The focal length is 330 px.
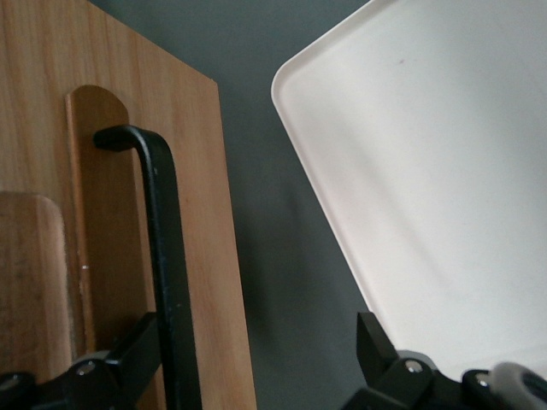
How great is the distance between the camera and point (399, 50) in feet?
1.077

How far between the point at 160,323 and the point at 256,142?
0.293 m

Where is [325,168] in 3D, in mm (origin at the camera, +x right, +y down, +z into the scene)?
(52, -40, 360)

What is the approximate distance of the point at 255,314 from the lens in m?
0.397

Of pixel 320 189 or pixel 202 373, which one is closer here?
pixel 202 373

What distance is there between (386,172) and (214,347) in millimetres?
233

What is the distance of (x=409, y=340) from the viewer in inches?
12.71

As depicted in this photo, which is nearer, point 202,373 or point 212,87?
point 202,373

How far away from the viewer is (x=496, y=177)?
293 millimetres

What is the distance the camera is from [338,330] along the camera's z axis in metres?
0.354

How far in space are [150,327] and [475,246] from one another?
0.946 ft

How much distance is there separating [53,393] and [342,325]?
300mm

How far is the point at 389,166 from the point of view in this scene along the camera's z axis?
332 millimetres

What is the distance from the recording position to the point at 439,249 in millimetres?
312

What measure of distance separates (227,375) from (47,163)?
15.6cm

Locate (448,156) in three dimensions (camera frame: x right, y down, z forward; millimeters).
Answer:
(162, -46, 309)

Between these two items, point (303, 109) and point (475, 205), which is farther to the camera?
point (303, 109)

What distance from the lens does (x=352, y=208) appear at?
13.66 inches

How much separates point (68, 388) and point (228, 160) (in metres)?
0.341

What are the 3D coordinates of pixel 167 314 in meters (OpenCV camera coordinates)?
(-0.043, 0.043, 0.129)

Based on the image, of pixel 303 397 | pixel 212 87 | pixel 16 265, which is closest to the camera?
pixel 16 265

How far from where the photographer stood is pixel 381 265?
0.334m

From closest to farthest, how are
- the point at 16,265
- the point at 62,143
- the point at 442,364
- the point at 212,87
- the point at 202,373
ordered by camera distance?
1. the point at 16,265
2. the point at 62,143
3. the point at 202,373
4. the point at 212,87
5. the point at 442,364
